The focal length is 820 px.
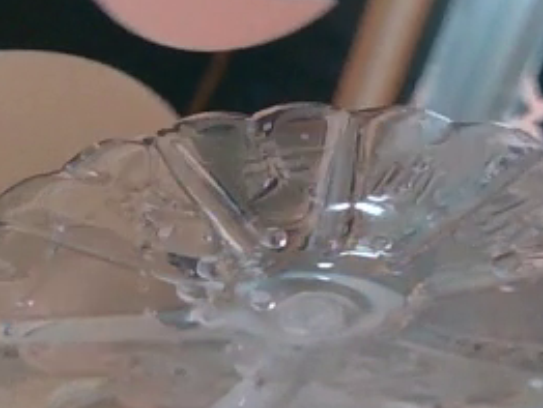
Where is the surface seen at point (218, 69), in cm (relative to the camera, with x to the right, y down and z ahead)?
(-1.8, -4.7, 29.7)

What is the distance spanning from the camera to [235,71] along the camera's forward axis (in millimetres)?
304

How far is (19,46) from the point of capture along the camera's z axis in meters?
0.231

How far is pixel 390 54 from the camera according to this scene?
0.376 meters

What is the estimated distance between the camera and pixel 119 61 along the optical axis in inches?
10.25

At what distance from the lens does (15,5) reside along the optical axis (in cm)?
22.6

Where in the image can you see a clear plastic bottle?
(320, 404)

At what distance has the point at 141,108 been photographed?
27.7cm

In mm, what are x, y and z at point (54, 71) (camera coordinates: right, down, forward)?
(-62, -38, 244)

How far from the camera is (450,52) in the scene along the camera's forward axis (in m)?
0.403

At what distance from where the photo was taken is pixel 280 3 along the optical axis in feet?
0.998
